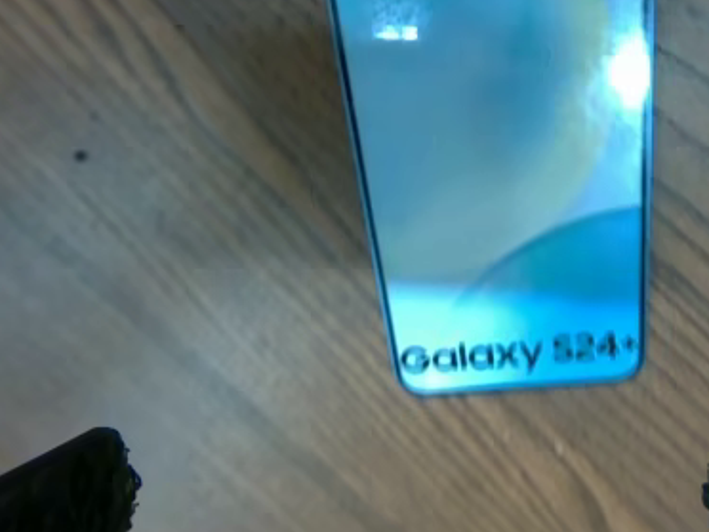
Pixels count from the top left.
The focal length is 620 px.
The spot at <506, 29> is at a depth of 0.141 metres.
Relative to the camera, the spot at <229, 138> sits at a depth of 0.173 metres.
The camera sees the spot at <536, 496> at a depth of 0.214 metres.
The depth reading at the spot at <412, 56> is 0.147 metres.
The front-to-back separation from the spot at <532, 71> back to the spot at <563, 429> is 0.056 metres.
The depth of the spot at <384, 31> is 0.146 metres.
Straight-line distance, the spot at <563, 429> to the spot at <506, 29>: 0.129 metres.
